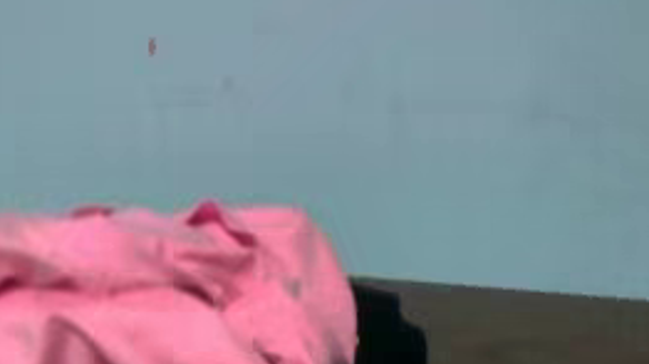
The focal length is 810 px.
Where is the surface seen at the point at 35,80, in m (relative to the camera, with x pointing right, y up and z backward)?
(-0.208, 0.073, -0.622)

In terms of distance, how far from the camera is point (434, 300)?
1.999 ft

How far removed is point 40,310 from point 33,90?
36.1 centimetres

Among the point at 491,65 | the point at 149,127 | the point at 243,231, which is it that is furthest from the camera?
the point at 149,127

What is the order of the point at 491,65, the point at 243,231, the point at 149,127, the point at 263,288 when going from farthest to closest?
the point at 149,127 → the point at 491,65 → the point at 243,231 → the point at 263,288

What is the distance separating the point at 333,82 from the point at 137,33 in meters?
0.143

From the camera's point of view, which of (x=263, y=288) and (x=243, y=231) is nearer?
(x=263, y=288)

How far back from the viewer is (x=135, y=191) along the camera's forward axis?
2.103 feet

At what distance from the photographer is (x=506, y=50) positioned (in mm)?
569

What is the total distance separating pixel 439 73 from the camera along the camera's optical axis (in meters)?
0.580

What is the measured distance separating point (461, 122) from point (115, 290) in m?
0.343

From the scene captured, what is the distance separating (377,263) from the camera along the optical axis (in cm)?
63.5

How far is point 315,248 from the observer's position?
45.3 cm

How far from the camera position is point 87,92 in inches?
24.42

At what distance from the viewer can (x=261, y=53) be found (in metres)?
0.593

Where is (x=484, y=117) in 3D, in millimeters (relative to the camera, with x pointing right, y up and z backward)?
(118, 47, -586)

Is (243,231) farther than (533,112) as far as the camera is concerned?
No

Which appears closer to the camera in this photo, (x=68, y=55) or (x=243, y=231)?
(x=243, y=231)

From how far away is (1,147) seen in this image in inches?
25.34

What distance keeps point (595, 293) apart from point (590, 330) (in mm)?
59

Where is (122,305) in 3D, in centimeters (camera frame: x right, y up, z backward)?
(-7.3, -4.6, -30.3)

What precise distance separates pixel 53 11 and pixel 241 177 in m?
0.174

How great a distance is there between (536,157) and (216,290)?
1.069 feet
